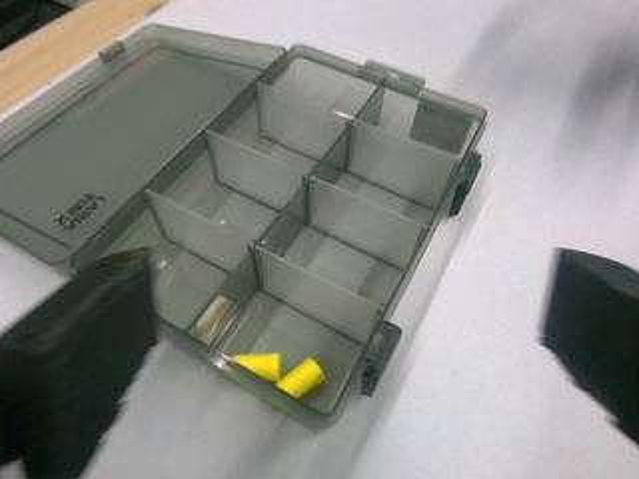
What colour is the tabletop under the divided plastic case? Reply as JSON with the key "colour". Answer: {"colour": "white"}
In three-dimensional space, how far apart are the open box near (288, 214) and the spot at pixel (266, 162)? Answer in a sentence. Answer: It's about 3.2 cm.
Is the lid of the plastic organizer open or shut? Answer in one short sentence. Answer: The lid of the organizer is open.
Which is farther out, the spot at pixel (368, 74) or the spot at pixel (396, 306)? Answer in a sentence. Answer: The spot at pixel (368, 74) sits farther back.
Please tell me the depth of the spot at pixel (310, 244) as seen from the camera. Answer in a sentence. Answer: That's 23.8 cm.
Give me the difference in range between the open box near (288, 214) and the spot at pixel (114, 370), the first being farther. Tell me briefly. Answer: Just about 14.0 cm.
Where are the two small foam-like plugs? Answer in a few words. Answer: In a compartment of the plastic box
